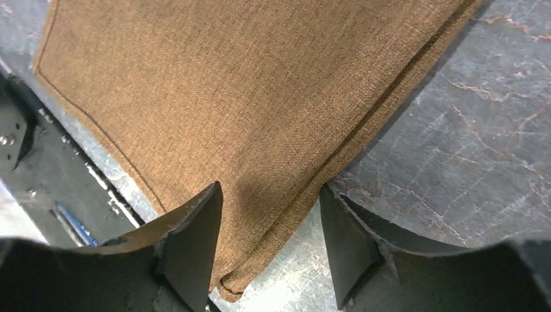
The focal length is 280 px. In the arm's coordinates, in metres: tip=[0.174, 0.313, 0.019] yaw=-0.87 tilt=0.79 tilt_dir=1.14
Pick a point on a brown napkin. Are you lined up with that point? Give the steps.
Brown napkin: pixel (238, 92)
Spot straight below the gripper: (274, 186)
Offset right in the picture ~ -0.024 m
Offset up in the picture ~ 0.050 m
Picture right, in the arm's axes = (cos(yaw), sin(yaw)) = (cos(-0.87), sin(-0.87)) = (0.645, -0.764)
Picture up, in the arm's axes = (-sin(yaw), cos(yaw)) = (0.764, 0.645)
Move = offset right * picture right + offset up * picture up = -0.024 * (0.645, -0.764) + 0.050 * (0.764, 0.645) = (0.023, 0.051) m
New position = tip + move = (0.174, 0.313) + (0.023, 0.051) = (0.197, 0.364) m
Distance to move = sqrt(0.023**2 + 0.051**2) = 0.056 m
Lined up (within 0.02 m)? 0.056 >= 0.02, so no
